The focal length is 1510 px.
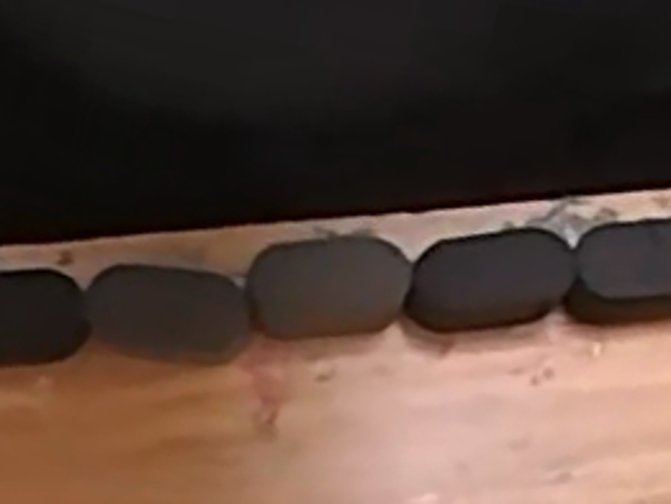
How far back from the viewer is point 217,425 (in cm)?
35.3

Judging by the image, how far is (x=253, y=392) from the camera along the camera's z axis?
0.356 m

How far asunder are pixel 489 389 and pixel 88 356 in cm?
9.6

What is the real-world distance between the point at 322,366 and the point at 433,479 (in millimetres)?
37

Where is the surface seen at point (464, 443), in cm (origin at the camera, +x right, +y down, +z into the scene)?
(3.0, 4.5, 35.6)

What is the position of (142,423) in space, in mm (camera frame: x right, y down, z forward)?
(-45, 40, 353)

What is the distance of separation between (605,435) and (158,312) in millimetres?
109

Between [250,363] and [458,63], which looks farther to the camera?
[458,63]

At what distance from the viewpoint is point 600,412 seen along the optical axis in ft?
1.190

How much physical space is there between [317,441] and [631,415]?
0.245ft

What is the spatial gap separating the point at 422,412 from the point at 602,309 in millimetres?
50

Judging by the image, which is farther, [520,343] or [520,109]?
[520,109]

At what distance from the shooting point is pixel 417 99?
471mm

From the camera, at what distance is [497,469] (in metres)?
0.354

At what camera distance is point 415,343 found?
0.363 m

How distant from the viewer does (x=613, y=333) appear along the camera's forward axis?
371mm

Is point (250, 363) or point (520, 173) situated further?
point (520, 173)

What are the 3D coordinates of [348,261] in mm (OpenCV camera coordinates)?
(3, 2, 353)

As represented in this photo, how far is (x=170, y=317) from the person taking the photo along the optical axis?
34.6cm

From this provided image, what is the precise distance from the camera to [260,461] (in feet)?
1.151

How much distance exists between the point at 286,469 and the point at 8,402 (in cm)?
6.8
